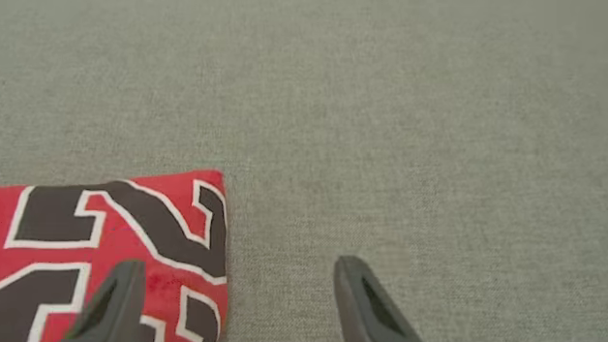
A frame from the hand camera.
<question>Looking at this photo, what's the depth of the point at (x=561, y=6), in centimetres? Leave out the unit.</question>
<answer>36.5</answer>
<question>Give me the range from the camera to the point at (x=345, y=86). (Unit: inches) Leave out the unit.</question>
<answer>10.8</answer>
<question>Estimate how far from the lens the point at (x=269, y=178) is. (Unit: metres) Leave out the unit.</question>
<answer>0.222</answer>
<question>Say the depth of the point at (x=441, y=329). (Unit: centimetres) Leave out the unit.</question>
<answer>17.4</answer>
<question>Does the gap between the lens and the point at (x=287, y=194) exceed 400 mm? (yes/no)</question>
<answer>no</answer>
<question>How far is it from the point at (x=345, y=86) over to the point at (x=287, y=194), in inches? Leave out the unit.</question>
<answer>3.4</answer>
